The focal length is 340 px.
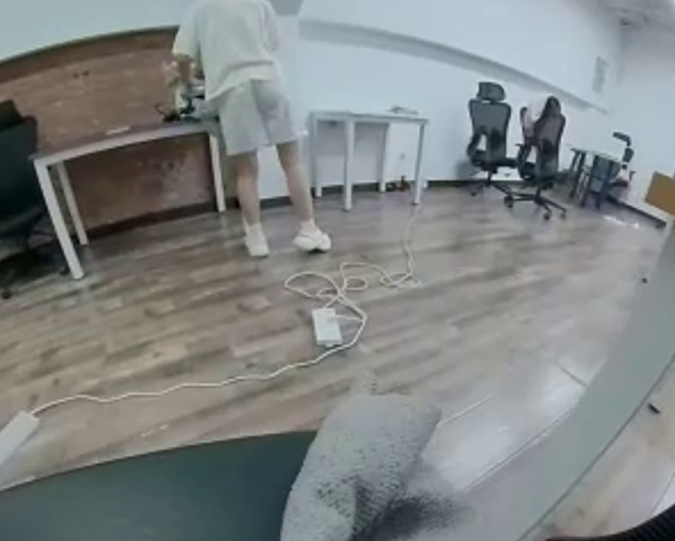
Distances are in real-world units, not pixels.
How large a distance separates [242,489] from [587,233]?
12.400 ft

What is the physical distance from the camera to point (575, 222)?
3.326 metres

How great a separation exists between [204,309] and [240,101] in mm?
989

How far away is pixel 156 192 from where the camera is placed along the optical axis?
8.410 feet

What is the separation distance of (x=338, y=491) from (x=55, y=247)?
293.6cm

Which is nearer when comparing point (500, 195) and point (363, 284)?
point (363, 284)

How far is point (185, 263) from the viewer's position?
6.258 feet

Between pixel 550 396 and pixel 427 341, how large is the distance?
48.7 cm

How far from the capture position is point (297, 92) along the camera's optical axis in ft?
9.078

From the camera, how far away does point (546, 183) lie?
3401mm

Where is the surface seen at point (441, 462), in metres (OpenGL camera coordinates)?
(0.280, -0.480, -0.777)

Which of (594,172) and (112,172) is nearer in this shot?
(112,172)

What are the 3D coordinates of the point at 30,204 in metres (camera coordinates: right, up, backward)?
(-1.859, 0.548, -1.784)

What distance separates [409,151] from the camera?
356.7cm

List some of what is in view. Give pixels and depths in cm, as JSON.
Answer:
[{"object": "cloth", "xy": [352, 471], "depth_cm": 9.7}, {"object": "dark seat", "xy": [101, 514], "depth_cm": 9.2}]

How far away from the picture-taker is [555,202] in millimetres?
3860

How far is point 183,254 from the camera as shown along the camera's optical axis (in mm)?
2025

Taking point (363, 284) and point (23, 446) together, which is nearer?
point (23, 446)
